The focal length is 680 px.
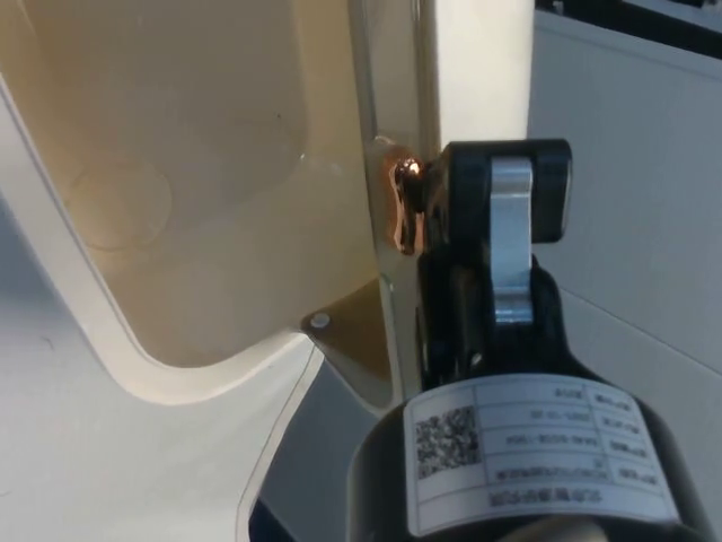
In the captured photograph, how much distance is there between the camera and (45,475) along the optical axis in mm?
539

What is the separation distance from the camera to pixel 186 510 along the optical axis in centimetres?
66.9

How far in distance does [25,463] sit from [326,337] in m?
0.270

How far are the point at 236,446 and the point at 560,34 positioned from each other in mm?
946

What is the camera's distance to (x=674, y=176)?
1.101 metres

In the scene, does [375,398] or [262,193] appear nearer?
[375,398]

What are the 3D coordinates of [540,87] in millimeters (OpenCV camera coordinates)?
(323, -356, 1255)

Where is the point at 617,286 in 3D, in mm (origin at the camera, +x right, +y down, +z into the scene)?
(429, 5, 1164)

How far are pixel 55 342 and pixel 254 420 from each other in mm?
234

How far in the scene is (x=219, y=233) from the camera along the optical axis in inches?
20.26

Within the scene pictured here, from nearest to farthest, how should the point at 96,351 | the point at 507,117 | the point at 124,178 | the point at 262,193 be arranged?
1. the point at 507,117
2. the point at 96,351
3. the point at 124,178
4. the point at 262,193

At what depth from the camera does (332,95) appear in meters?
0.514

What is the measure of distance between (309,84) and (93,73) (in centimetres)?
15.7

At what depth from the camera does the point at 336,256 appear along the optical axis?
19.03 inches

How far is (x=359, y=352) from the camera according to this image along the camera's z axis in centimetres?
41.5

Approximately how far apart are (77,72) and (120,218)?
3.92 inches

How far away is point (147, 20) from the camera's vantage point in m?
0.434

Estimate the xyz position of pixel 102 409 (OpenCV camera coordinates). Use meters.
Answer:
(-0.207, 0.100, 0.547)

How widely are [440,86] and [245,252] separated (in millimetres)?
309

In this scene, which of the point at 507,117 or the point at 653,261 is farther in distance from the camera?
the point at 653,261

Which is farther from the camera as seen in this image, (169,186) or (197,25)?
(169,186)

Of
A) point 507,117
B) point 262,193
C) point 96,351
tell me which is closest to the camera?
point 507,117

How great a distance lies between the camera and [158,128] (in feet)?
1.541
